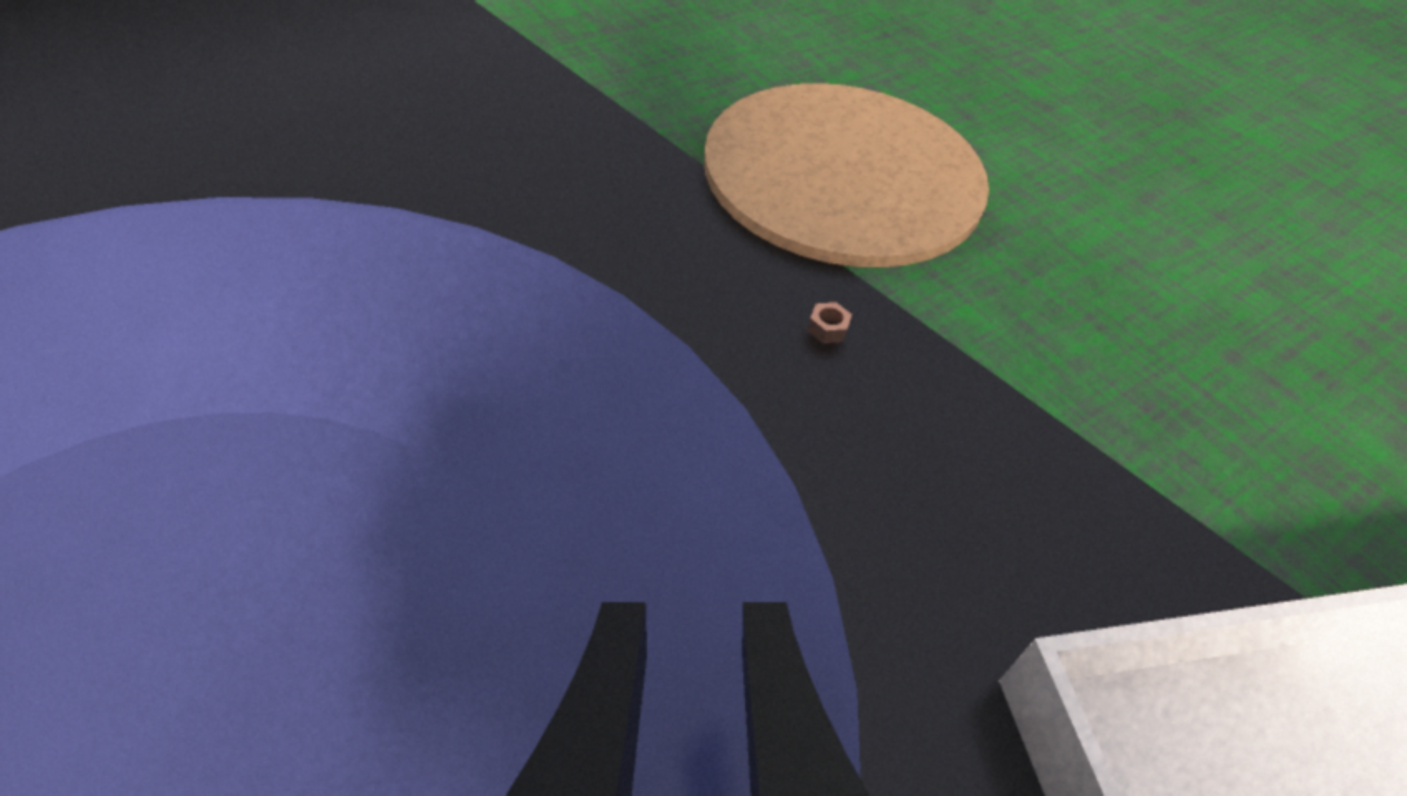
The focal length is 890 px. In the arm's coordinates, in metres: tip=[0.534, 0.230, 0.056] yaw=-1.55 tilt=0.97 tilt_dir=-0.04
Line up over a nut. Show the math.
Nut: pixel (833, 317)
Going straight down, the gripper lands at: (683, 687)
Gap right in the image ≈ 0.038 m
Gap up in the image ≈ 0.106 m
Image right, in the arm's axes = (cos(yaw), sin(yaw)) = (cos(-1.55), sin(-1.55)) = (0.021, -1.000)
Image up, in the arm's axes = (-sin(yaw), cos(yaw)) = (1.000, 0.021)
Move = gap right * image right + gap up * image up = 0.038 * (0.021, -1.000) + 0.106 * (1.000, 0.021) = (0.107, -0.036) m
New position = tip + move = (0.534, 0.230) + (0.107, -0.036) = (0.641, 0.194) m
Length of the move = sqrt(0.107^2 + (-0.036)^2) = 0.113 m
Lined up before moving (within 0.02 m)? 0.113 >= 0.02, so no
